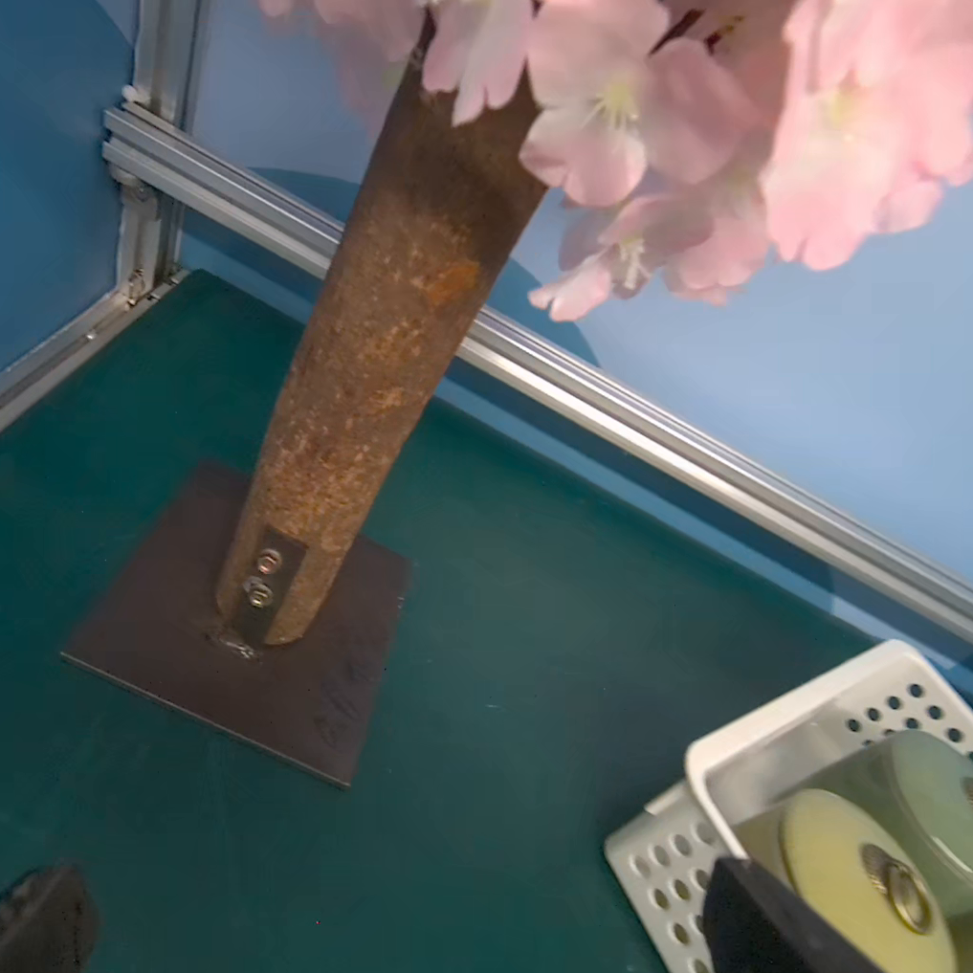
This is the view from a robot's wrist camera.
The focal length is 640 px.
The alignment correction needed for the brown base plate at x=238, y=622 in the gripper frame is 7.5 centimetres left and 9.1 centimetres down.
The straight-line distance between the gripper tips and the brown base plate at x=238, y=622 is 21.8 centimetres.
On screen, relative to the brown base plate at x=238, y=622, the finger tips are lower.
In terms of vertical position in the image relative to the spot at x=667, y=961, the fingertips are further up.
